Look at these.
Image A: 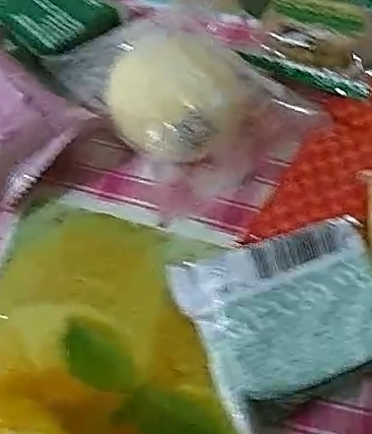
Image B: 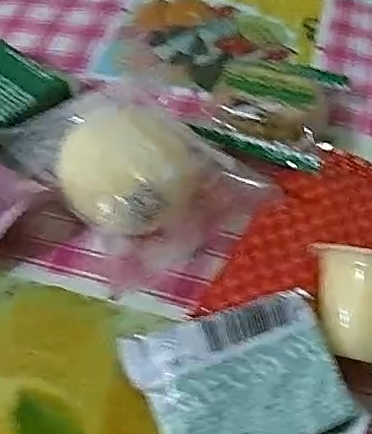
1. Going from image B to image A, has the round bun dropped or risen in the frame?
Risen.
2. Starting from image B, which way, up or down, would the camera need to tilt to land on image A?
Down.
